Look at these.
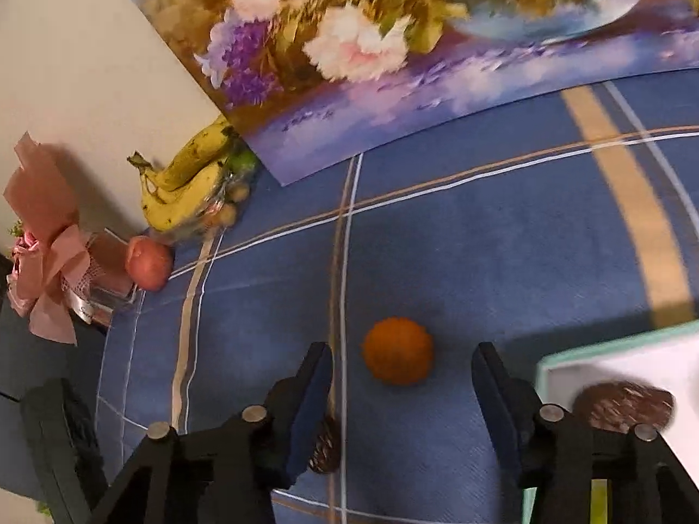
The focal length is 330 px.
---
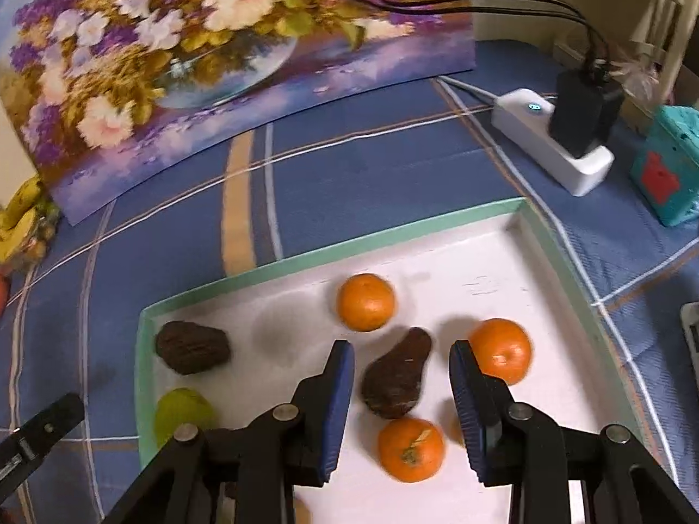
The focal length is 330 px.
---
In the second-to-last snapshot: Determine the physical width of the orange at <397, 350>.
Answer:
around 40 mm
